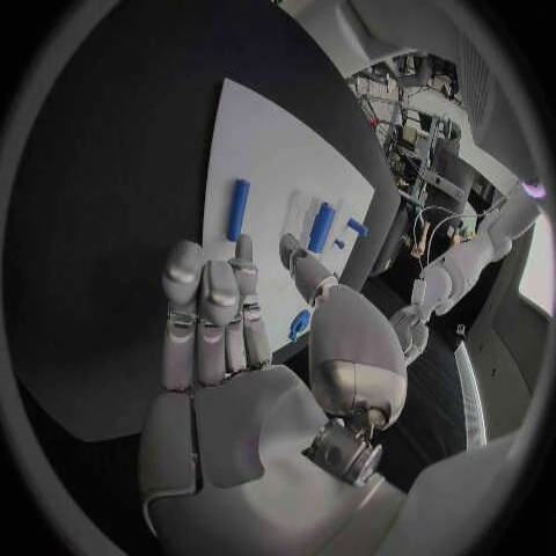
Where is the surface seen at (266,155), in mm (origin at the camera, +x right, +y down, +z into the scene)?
(-8, -107, 151)

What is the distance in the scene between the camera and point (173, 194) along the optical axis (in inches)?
4.66

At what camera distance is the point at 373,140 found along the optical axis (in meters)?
0.248

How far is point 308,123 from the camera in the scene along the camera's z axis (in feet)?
0.520

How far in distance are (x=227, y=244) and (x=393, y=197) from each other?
645 mm

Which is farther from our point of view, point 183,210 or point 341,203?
point 341,203

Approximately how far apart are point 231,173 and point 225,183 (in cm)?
1.0

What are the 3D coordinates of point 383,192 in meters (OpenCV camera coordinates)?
(0.352, -0.216, 0.397)

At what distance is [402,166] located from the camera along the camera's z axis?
3.211ft

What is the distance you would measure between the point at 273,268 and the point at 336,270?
230 mm

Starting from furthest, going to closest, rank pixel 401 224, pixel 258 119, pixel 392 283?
pixel 392 283
pixel 401 224
pixel 258 119

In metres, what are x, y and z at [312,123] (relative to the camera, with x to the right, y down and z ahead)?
(0.050, -0.160, 0.161)

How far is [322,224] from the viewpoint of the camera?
21.9cm

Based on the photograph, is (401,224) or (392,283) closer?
(401,224)

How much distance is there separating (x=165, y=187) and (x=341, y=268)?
42.1 cm

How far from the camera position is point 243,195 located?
137mm

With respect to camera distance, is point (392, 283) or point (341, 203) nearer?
point (341, 203)

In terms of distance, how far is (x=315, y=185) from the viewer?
21.3 centimetres

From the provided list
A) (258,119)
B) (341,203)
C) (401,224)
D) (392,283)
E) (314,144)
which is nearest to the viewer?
(258,119)

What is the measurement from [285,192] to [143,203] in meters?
0.161

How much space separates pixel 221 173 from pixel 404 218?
1.820 meters

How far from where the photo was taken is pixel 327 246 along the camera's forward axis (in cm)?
30.2

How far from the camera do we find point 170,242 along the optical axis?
0.138 metres
